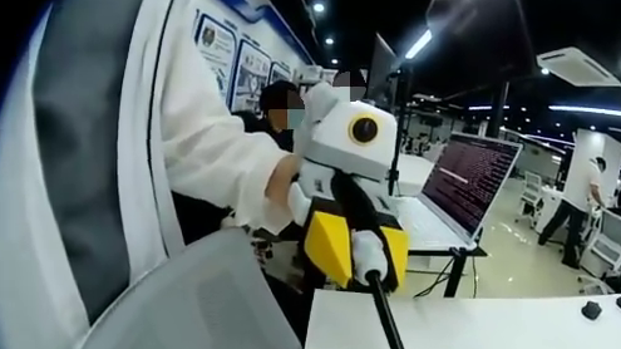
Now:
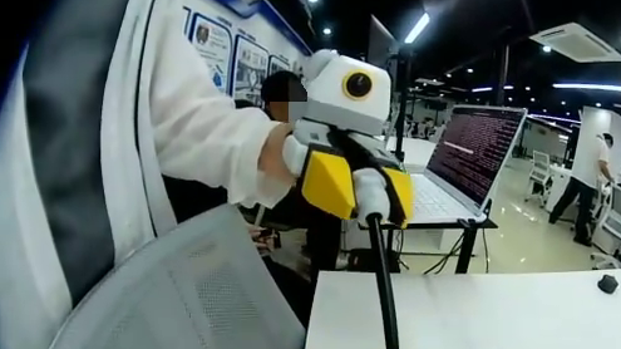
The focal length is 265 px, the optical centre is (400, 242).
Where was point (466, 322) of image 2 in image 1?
[453, 344]
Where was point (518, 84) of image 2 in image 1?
[514, 105]
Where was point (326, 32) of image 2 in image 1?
[329, 42]
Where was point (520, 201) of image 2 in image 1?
[510, 221]
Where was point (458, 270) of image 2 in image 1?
[447, 294]
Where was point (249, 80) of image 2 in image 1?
[249, 86]
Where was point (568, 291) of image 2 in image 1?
[552, 316]
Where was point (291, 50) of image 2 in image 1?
[293, 58]
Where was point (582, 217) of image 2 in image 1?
[571, 240]
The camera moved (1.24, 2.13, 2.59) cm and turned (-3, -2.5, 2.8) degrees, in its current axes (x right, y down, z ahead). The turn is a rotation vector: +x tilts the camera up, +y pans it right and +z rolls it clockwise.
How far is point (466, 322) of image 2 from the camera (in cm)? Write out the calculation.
Match in image 1: (453, 344)
Lens distortion: too large to triangulate
Depth ≈ 46.6 cm
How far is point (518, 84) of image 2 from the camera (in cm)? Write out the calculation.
Match in image 1: (514, 105)
Lens distortion: too large to triangulate
Depth ≈ 436.0 cm
